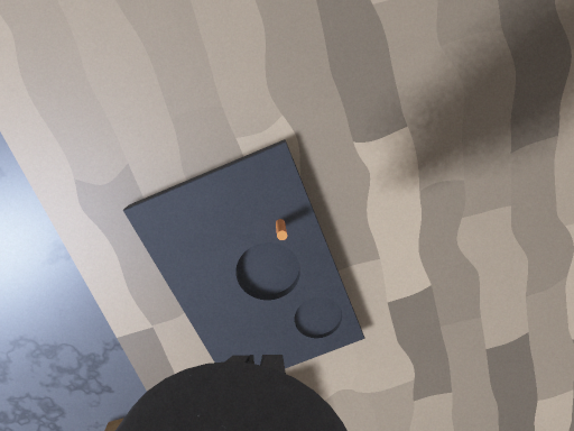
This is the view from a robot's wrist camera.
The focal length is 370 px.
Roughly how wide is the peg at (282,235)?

0.6 cm

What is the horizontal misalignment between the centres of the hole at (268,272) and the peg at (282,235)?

3.5 cm

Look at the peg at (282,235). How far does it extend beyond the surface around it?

1.9 cm

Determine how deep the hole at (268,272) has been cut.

0.7 cm

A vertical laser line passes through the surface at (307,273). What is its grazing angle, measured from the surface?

90 deg

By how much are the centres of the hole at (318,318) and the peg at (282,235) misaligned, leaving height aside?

7.5 cm

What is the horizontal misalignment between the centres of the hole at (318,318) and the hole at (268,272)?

5.0 cm

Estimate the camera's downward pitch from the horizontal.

70 deg

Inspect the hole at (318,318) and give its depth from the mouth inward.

0.4 cm

